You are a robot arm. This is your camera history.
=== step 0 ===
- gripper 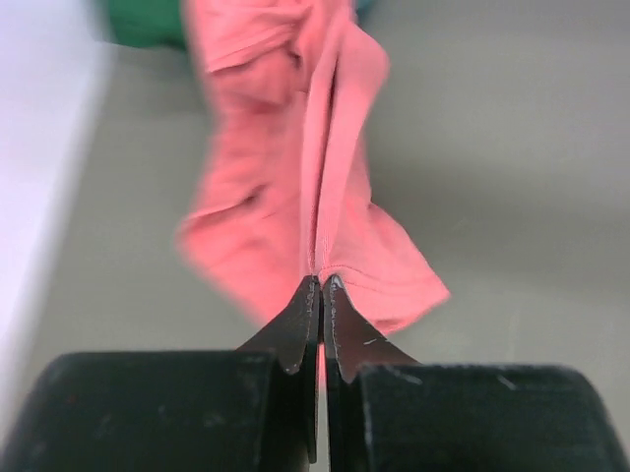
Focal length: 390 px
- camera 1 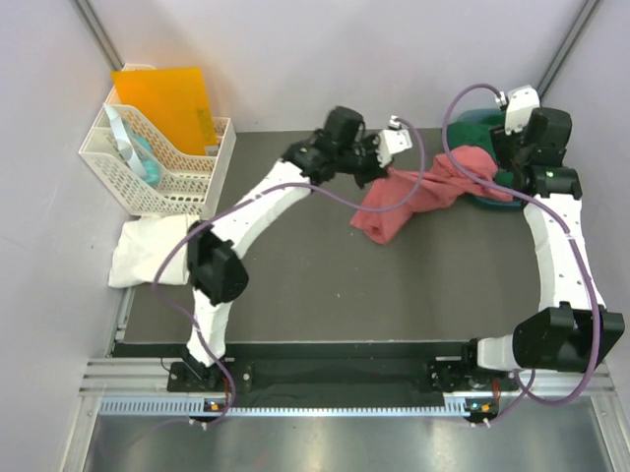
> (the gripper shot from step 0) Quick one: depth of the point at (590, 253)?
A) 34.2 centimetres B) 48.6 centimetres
A
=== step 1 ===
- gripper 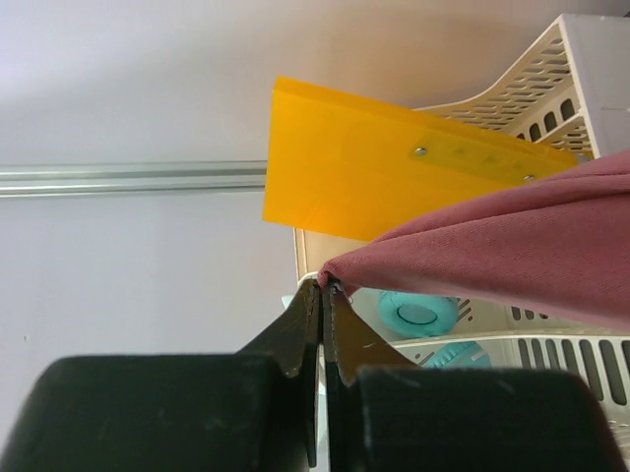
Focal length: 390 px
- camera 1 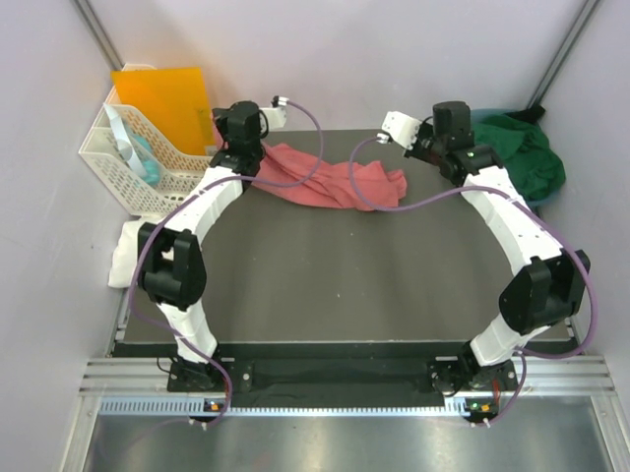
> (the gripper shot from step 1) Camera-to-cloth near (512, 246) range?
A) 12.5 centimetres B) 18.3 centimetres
A
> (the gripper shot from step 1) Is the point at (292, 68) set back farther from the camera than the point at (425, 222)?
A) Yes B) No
A
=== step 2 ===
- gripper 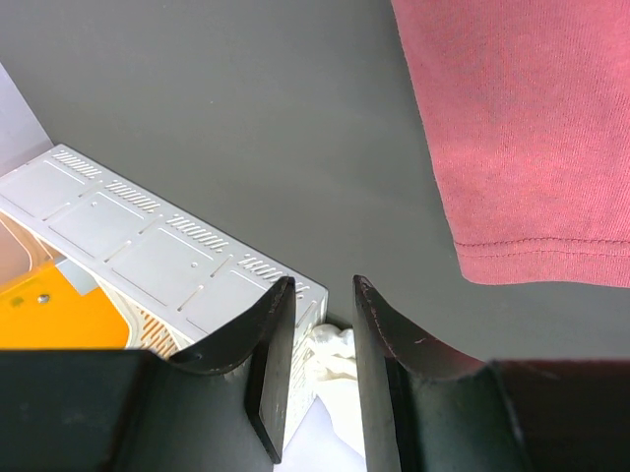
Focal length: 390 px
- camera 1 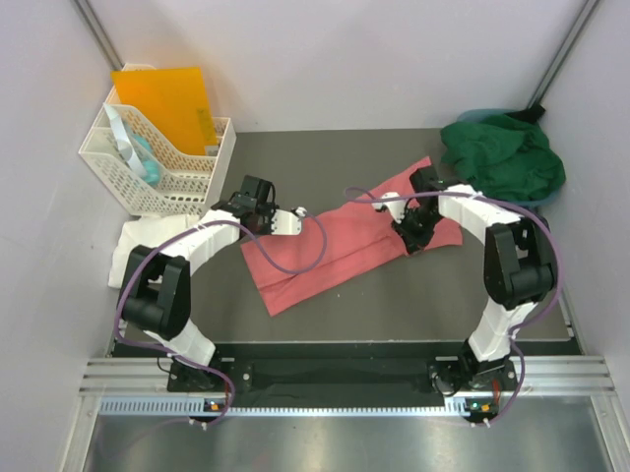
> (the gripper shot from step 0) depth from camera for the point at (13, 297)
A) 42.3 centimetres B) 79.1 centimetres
A
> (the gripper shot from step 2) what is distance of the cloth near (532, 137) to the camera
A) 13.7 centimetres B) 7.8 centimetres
A
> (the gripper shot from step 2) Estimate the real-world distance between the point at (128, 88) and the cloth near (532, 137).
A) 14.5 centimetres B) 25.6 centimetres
B
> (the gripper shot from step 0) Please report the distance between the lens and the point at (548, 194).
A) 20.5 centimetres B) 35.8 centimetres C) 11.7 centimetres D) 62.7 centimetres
B
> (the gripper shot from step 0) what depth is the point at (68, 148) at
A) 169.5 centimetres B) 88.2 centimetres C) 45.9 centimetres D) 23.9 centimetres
C
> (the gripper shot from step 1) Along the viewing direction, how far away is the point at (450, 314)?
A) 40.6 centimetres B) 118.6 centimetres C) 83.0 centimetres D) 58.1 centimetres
A
